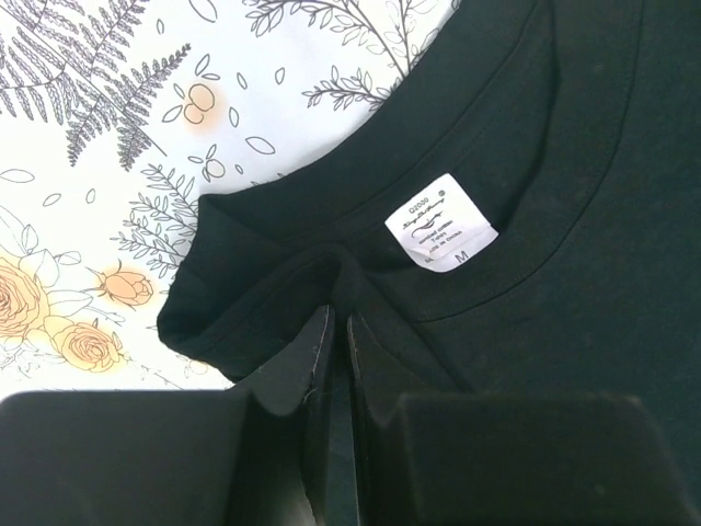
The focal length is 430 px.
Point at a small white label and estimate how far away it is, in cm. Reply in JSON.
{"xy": [439, 227], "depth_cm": 16.0}
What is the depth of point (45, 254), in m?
0.169
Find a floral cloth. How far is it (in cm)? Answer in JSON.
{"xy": [142, 106], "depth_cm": 14.4}
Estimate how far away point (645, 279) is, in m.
0.167
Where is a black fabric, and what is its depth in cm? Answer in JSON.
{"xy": [559, 109], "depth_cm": 14.4}
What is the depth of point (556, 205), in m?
0.155
